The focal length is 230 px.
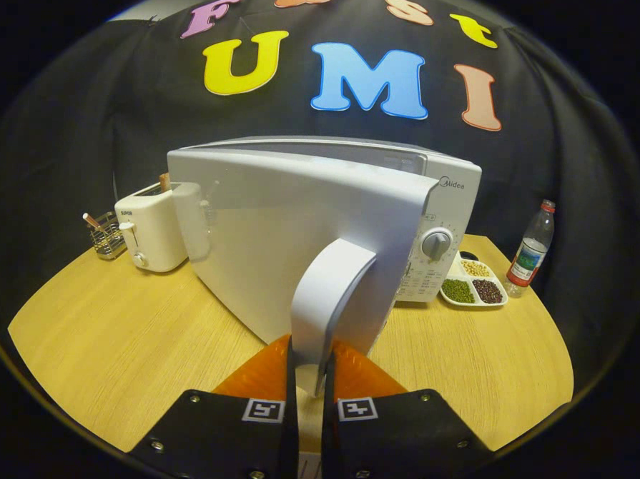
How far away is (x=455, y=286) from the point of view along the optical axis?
34.0 cm

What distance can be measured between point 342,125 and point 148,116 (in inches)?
29.02

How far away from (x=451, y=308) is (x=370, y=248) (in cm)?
29.7

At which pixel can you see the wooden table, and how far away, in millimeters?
[132,345], 213 millimeters

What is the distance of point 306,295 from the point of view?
93 millimetres

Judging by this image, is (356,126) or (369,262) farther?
(356,126)

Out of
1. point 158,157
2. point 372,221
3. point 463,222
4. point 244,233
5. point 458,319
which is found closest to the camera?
point 372,221

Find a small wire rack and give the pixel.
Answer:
(106, 236)

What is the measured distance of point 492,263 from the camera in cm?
41.6

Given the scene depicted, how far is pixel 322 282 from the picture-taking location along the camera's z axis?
3.61 inches

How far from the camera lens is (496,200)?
57.6 cm

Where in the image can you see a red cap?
(548, 206)

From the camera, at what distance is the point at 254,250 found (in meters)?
0.162

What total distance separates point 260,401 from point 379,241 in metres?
0.086

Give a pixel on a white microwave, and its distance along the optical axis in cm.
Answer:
(450, 202), 21.9 cm

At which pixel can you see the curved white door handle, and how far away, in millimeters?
(327, 295), 89 millimeters

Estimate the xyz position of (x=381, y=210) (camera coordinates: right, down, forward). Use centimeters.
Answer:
(2.4, -1.3, 8.7)

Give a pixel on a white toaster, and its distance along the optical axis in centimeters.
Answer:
(152, 227), 33.5 centimeters

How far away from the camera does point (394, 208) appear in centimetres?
8.4

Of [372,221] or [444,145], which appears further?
[444,145]

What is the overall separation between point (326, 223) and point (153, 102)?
0.984 meters

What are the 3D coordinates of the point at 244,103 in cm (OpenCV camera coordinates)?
(-22.7, -48.9, 58.6)

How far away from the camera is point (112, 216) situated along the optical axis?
0.425 m
